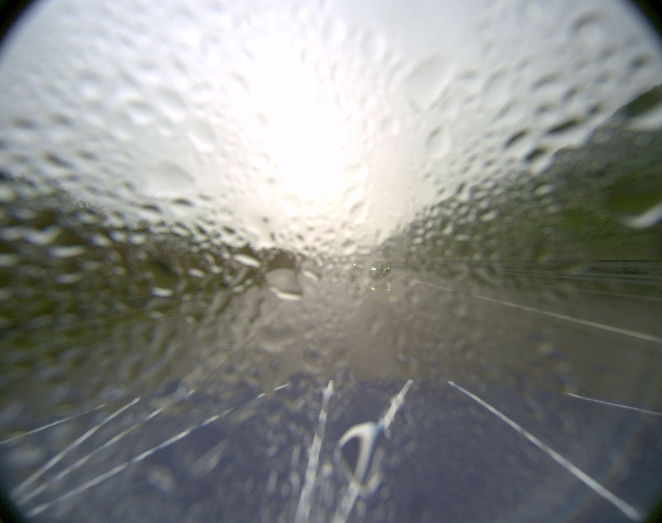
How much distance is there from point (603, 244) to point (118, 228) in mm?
51138

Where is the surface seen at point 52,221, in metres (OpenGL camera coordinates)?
(-12.97, 1.99, -10.77)

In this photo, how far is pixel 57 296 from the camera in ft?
26.4

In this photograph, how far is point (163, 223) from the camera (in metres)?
19.7

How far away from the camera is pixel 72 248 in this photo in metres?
11.3

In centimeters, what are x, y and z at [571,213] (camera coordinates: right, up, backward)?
(4329, 908, -4212)

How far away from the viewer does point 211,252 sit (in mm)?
25121

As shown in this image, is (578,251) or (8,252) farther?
(578,251)

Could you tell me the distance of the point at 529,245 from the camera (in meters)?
43.9

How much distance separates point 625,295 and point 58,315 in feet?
63.4

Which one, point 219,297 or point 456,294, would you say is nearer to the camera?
point 456,294

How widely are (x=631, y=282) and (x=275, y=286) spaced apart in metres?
17.3

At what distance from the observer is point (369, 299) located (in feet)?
32.4

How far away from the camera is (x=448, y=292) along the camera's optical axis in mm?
11309

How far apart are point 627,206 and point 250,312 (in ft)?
189

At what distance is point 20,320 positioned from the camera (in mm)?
6521

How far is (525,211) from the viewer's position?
71552mm

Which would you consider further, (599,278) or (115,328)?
(599,278)

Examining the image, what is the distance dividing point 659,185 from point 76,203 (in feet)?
229

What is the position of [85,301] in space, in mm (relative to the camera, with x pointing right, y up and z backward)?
(-9032, -1356, -8512)

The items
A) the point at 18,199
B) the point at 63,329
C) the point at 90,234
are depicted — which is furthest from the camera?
the point at 90,234

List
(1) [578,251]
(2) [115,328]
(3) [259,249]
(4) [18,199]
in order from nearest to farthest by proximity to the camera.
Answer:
(2) [115,328] → (4) [18,199] → (1) [578,251] → (3) [259,249]

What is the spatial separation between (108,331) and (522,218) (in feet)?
281
